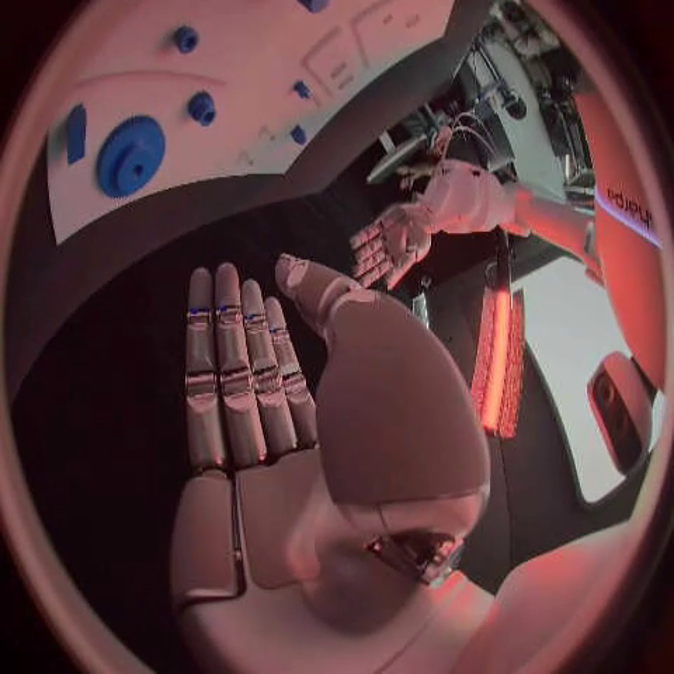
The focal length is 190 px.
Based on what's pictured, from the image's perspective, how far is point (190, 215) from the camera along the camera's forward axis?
216mm

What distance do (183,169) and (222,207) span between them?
14.7 cm

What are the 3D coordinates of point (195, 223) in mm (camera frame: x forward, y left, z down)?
(246, 225, -149)

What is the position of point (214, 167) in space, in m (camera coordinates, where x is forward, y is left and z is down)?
(0.177, 0.149, -0.172)

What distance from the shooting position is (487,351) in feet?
1.360

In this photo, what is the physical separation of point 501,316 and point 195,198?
72.6 centimetres

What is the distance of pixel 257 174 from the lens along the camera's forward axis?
27.6 centimetres

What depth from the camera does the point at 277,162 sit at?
0.940ft

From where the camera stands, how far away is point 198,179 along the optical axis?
171 mm

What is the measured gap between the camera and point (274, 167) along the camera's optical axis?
299 millimetres

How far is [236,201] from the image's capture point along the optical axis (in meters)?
0.299

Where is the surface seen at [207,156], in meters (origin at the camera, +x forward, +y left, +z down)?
(0.152, 0.143, -0.166)

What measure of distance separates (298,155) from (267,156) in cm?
9.8

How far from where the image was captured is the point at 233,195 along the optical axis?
0.905ft

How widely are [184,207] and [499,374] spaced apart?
705mm

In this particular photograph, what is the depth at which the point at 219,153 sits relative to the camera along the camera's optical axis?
0.165 metres
